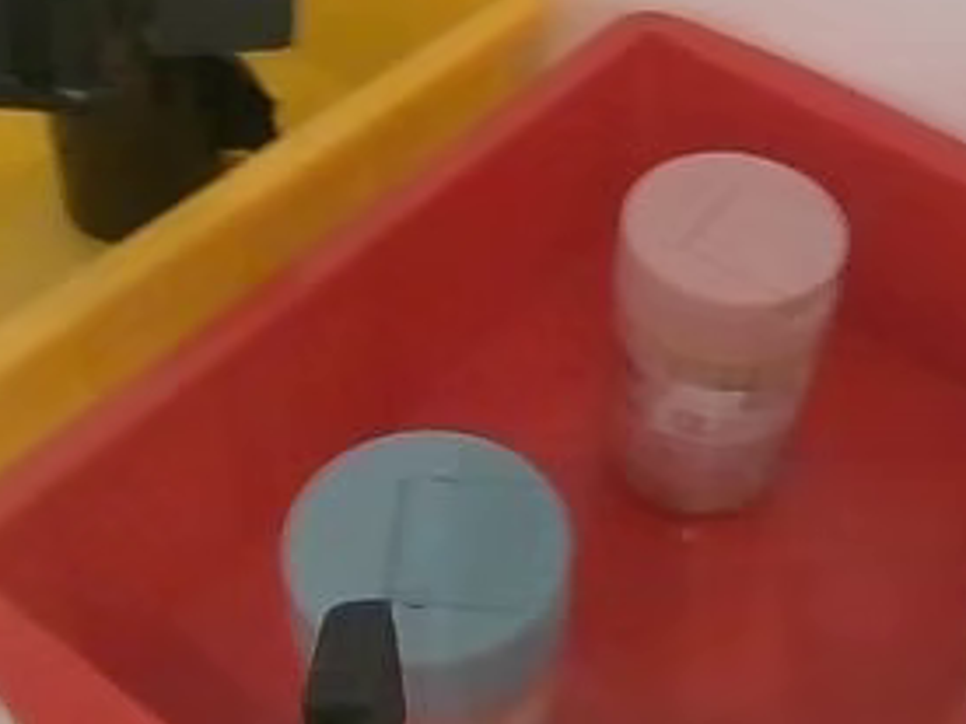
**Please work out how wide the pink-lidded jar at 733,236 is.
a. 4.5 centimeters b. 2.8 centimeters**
a

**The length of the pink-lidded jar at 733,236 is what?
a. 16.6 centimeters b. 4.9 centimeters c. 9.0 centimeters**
c

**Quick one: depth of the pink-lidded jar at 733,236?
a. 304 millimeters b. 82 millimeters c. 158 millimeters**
a

